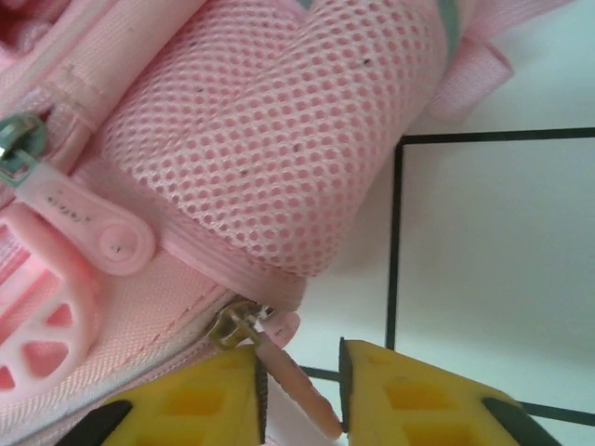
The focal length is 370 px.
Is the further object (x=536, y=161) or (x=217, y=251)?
(x=536, y=161)

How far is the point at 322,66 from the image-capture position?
76 mm

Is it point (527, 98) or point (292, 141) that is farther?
point (527, 98)

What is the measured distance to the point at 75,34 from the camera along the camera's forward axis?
77mm

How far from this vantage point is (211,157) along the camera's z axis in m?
0.07

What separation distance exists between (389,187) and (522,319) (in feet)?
0.23

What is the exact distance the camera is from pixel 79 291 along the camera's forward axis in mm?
72

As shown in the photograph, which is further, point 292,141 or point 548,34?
point 548,34

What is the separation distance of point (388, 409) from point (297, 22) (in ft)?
0.26

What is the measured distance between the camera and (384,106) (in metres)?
0.08

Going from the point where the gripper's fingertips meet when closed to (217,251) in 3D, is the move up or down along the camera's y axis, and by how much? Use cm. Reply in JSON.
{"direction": "up", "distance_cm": 3.0}

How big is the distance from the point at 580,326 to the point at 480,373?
0.122ft

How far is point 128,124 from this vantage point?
77 mm

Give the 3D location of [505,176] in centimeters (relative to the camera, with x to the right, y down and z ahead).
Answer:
(8.0, -2.0, 14.0)

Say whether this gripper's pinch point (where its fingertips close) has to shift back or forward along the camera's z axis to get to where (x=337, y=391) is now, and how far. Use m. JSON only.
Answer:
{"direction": "forward", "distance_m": 0.055}

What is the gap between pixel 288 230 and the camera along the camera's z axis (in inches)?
2.96

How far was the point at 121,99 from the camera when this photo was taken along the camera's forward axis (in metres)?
0.08

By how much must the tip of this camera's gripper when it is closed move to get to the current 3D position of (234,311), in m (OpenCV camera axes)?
(-0.015, -0.017, -0.017)

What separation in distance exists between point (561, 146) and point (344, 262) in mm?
92

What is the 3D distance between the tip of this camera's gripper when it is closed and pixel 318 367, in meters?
0.06

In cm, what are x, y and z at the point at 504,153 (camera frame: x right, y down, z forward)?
(8.0, -2.8, 14.1)

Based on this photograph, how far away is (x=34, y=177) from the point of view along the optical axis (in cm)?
7.1

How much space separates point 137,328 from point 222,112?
0.05 meters

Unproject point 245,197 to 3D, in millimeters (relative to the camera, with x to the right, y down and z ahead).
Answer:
(-10, -6, 74)

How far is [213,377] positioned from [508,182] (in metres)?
0.13
